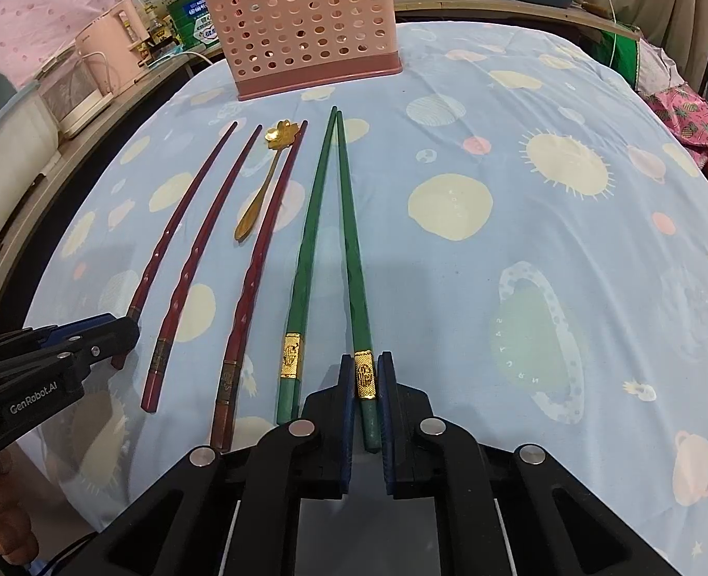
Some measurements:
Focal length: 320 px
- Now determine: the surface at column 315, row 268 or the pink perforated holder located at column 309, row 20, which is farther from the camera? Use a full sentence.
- In this photo, of the surface at column 315, row 268 and the pink perforated holder located at column 309, row 20, the more distant one is the pink perforated holder located at column 309, row 20.
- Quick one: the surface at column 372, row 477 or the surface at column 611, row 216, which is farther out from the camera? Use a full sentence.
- For the surface at column 611, row 216 versus the surface at column 372, row 477, the deeper object is the surface at column 611, row 216.
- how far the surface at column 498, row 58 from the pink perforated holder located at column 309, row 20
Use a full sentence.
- From the surface at column 498, row 58 to the pink perforated holder located at column 309, row 20 it is 21 cm.
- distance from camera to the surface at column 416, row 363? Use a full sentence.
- The surface at column 416, row 363 is at a depth of 12 cm.
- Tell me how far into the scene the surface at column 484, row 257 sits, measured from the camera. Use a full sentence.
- The distance between the lens and the surface at column 484, row 257 is 14 cm.
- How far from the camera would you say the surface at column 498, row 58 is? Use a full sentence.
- From the viewpoint of this photo, the surface at column 498, row 58 is 27 cm away.
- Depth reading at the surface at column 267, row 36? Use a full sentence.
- From the viewpoint of this photo, the surface at column 267, row 36 is 24 cm away.
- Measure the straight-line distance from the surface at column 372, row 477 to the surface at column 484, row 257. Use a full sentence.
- The vector from the surface at column 372, row 477 to the surface at column 484, row 257 has a length of 11 cm.
